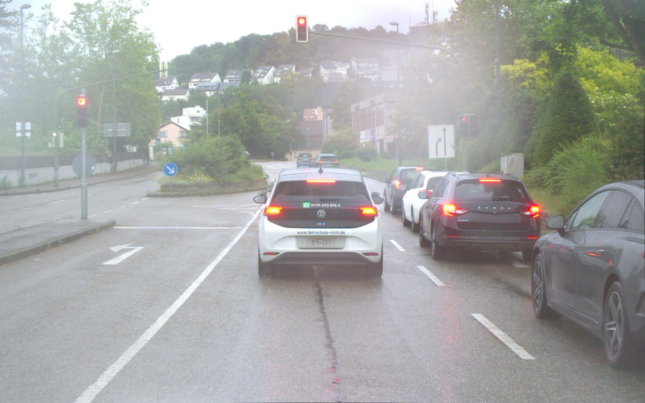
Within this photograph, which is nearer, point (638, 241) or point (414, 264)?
point (638, 241)

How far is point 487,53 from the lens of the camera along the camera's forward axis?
2638 inches

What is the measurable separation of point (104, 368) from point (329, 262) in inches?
268

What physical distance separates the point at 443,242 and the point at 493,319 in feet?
25.1

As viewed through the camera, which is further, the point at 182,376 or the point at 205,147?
the point at 205,147

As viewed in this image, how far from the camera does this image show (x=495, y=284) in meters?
16.0

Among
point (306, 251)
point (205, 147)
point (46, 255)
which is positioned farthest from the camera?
point (205, 147)

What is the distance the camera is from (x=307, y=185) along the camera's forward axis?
15.7 metres

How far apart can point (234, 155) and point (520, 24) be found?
2352 cm

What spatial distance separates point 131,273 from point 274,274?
2367 mm

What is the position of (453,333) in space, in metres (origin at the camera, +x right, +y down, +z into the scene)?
(1.27, 1.30, 11.03)

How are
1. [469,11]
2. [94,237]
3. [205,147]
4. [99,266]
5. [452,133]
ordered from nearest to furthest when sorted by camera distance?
[99,266]
[94,237]
[205,147]
[452,133]
[469,11]

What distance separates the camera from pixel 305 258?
15491mm

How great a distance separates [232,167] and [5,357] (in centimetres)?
4208

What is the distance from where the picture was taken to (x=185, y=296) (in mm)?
13952

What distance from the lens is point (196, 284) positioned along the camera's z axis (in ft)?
49.6

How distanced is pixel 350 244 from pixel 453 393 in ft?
24.4

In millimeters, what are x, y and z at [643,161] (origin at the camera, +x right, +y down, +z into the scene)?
(6642, -740, 23668)

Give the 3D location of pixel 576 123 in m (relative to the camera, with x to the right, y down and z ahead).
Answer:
(8.61, -2.47, 38.65)

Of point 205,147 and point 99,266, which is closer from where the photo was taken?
point 99,266

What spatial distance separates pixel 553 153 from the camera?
3916 cm

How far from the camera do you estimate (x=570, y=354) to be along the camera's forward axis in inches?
391

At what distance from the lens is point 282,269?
15.7 meters
